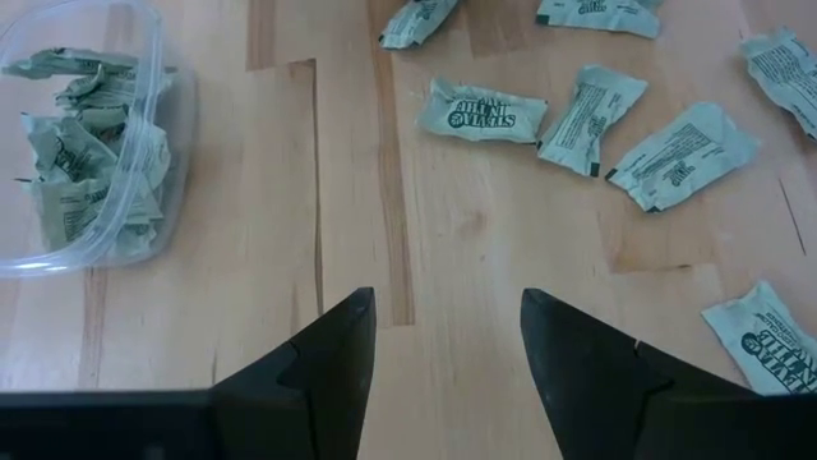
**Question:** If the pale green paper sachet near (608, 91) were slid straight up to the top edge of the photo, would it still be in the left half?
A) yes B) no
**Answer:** B

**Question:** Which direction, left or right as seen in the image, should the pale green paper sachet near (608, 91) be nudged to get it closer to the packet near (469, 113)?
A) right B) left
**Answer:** B

